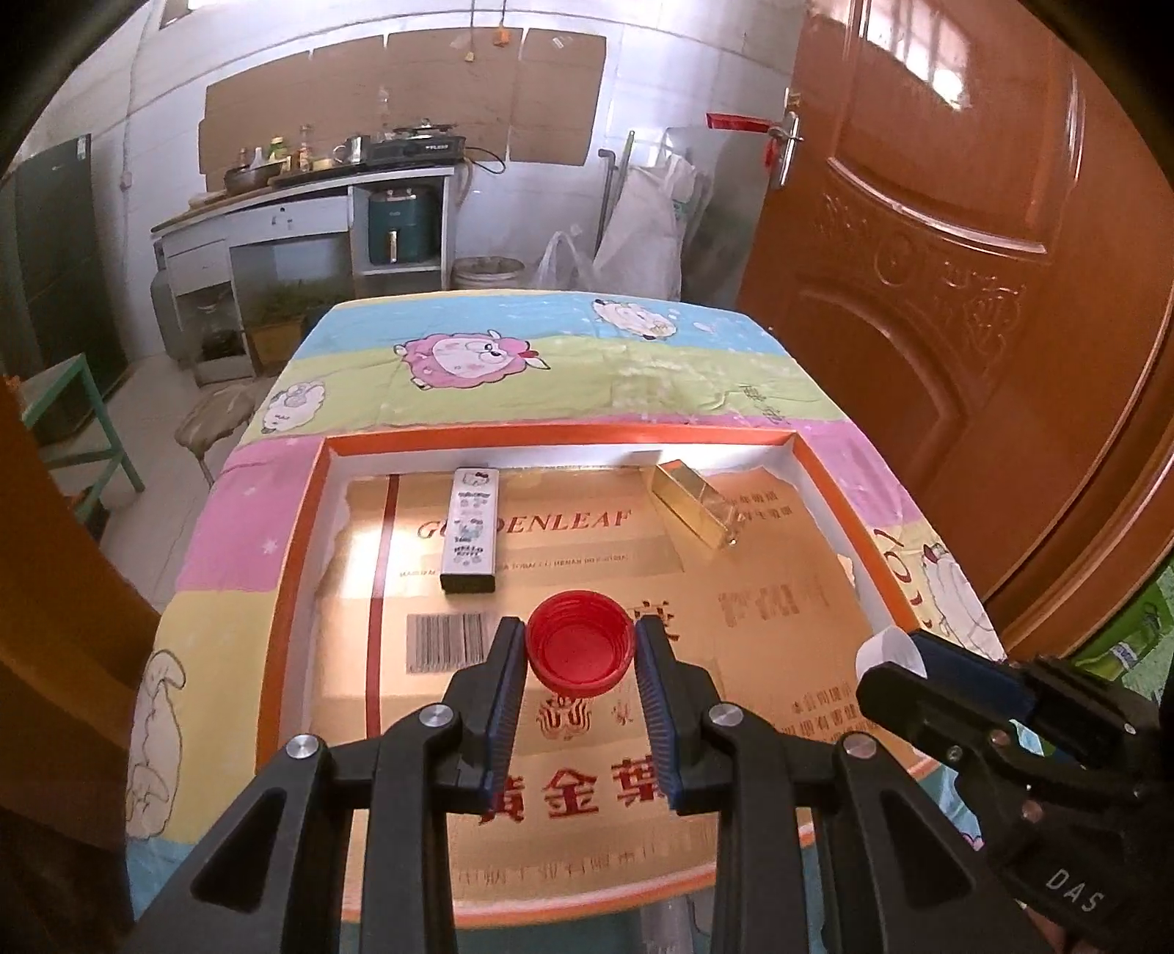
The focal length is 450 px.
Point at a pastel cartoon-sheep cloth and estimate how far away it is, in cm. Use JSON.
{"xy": [513, 359], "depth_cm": 36.4}
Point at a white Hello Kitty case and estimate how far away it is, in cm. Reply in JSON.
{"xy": [470, 530], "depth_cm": 21.1}
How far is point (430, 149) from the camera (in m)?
0.987
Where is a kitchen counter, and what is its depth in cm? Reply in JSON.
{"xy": [308, 197], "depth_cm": 98.7}
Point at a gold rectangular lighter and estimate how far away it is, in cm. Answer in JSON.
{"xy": [694, 505], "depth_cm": 23.8}
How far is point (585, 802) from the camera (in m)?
0.146
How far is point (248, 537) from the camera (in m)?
0.203
